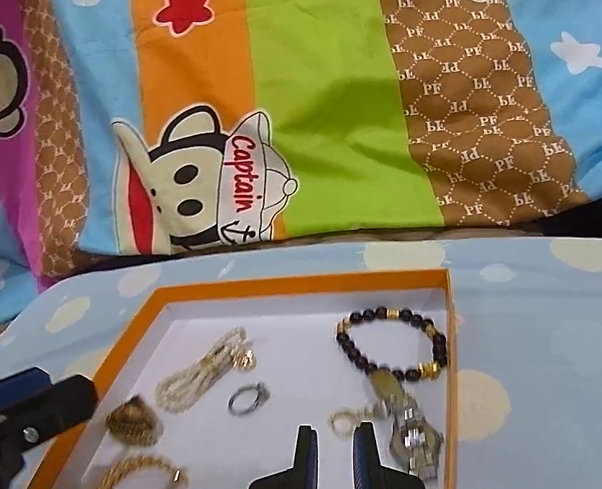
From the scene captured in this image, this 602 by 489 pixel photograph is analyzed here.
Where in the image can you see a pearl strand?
(200, 373)

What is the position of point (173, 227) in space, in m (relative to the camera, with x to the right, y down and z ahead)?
(-0.136, -0.021, 0.465)

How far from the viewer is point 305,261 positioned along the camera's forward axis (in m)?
0.354

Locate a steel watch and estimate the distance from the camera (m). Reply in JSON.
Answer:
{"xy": [413, 431], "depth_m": 0.184}

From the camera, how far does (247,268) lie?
36.4 centimetres

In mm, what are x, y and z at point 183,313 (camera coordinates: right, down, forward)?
(-89, 50, 323)

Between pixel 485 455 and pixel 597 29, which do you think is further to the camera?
pixel 597 29

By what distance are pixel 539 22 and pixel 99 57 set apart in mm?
493

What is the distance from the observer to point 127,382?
26.8 centimetres

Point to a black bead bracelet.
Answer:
(391, 344)

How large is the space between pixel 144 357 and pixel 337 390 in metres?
0.142

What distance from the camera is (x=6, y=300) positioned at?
0.554 metres

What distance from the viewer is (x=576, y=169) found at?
1.082 ft

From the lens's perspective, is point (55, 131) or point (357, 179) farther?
point (55, 131)

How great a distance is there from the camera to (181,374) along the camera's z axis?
0.258 meters

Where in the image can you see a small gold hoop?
(344, 420)

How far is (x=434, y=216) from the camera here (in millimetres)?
403

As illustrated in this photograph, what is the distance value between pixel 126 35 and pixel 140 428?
1.452 feet

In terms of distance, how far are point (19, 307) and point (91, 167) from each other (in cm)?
23.7

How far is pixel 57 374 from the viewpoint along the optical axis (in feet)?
1.004

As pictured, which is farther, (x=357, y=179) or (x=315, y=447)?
(x=357, y=179)
